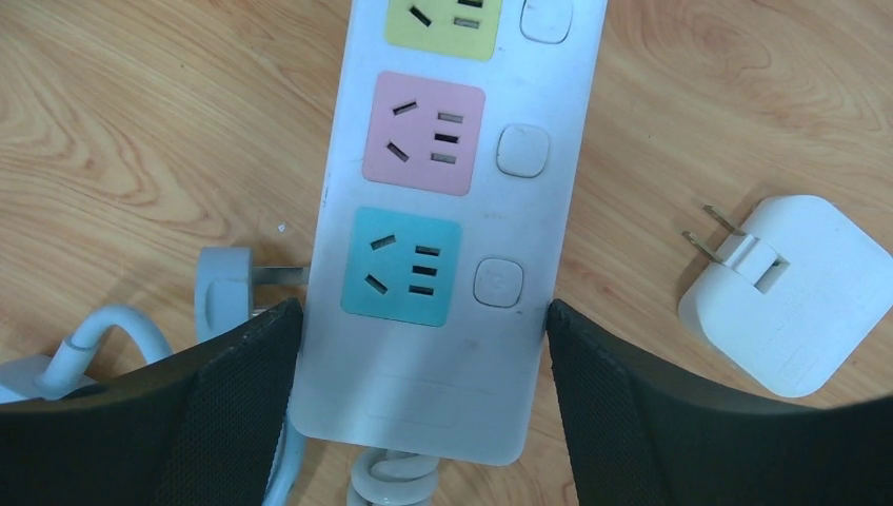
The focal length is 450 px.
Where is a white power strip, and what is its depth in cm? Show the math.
Position in the image: (467, 86)
Edge pixels: (322, 197), (563, 235)
Apparent size = √((563 − 322)² + (235 − 197)²) = 244 px
Actual size ≈ 7.3 cm
Distance = focal length × actual size ÷ apparent size = 450 × 7.3 ÷ 244 = 13.5 cm
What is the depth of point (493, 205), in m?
0.136
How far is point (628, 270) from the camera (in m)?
0.175
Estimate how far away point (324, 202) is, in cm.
13.4
